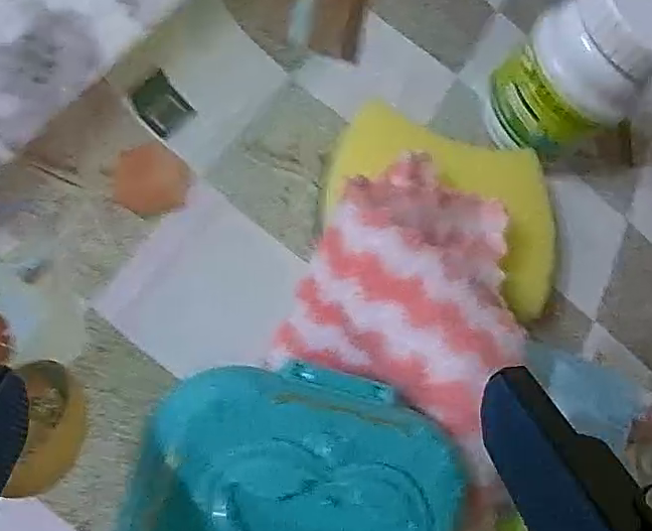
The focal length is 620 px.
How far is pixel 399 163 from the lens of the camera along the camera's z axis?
0.21 metres

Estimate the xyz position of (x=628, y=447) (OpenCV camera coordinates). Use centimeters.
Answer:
(13.5, 8.2, 24.2)

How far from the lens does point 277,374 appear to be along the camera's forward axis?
0.15 metres

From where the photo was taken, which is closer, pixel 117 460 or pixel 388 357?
pixel 388 357

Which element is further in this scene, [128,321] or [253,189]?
[253,189]

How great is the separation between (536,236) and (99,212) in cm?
17.9

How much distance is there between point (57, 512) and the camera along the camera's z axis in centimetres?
19.0

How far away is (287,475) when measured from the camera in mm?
132

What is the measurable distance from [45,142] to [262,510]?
0.15 meters

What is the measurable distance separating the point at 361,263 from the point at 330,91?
0.13 m

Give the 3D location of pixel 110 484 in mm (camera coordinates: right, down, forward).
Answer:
(-74, 79, 199)

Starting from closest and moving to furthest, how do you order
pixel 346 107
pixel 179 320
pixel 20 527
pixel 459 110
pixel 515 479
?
pixel 515 479 → pixel 20 527 → pixel 179 320 → pixel 346 107 → pixel 459 110

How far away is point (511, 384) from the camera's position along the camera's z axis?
10.7 cm

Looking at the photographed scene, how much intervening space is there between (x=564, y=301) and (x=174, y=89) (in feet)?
0.68

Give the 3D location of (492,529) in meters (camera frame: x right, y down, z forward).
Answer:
(0.059, 0.092, 0.196)

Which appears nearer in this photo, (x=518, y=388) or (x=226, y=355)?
(x=518, y=388)

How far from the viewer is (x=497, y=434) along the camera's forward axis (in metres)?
0.11

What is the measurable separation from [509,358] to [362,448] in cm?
5.5

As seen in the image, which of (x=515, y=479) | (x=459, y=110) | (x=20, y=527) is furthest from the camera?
(x=459, y=110)

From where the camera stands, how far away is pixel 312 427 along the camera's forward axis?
139 millimetres

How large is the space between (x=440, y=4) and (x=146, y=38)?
0.18m

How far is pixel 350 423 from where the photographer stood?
0.469ft

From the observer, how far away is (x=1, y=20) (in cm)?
23.5
